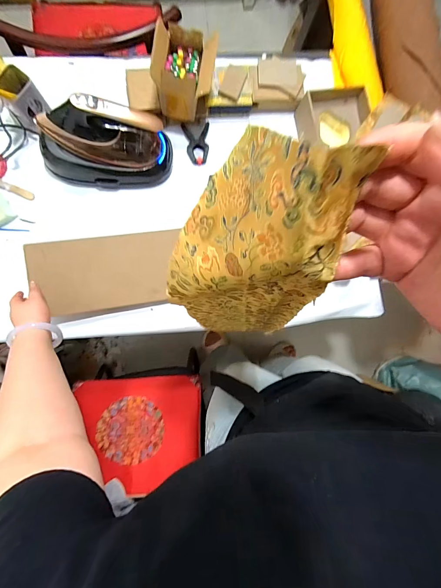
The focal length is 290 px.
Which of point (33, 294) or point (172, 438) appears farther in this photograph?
point (172, 438)

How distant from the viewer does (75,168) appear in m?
0.679

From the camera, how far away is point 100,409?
39.78 inches

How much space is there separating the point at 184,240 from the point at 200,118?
68.9cm

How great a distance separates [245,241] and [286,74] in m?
0.792

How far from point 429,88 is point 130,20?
1040 millimetres

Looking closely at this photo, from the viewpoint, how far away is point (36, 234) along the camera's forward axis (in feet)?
2.374

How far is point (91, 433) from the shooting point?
97.5cm

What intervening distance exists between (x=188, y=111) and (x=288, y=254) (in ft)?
2.252

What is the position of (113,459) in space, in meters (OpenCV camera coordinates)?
(-0.361, 0.559, 0.975)

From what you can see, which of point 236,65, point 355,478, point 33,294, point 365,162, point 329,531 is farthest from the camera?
point 236,65

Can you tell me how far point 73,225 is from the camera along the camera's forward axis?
0.772 m

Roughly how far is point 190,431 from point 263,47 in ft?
6.943

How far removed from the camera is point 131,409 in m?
0.987

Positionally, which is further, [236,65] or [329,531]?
[236,65]

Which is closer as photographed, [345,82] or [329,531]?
[329,531]

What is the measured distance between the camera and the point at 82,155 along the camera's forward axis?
25.26 inches

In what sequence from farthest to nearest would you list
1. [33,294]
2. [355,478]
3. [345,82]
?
[345,82] → [33,294] → [355,478]

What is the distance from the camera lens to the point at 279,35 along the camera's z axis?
1666 millimetres

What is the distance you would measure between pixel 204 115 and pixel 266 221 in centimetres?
74.1

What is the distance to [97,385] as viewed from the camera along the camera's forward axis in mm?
1011

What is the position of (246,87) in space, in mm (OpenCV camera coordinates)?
(67, -523, 729)

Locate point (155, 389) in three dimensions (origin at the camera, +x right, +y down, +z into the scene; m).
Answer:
(-0.231, 0.338, 1.025)
